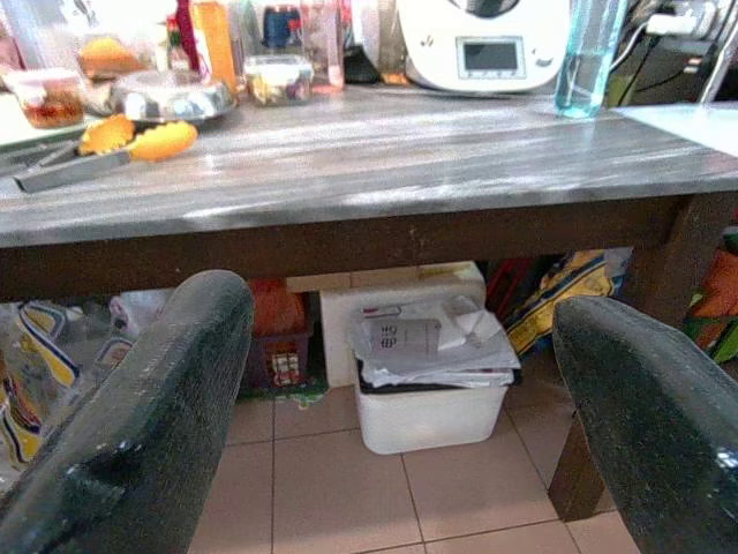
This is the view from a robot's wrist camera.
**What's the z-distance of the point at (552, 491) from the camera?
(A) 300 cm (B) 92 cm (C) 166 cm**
B

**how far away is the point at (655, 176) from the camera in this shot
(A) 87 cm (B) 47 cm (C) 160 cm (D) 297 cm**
B

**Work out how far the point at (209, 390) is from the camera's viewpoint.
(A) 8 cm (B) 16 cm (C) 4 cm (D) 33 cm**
A

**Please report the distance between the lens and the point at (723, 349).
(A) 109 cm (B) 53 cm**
A

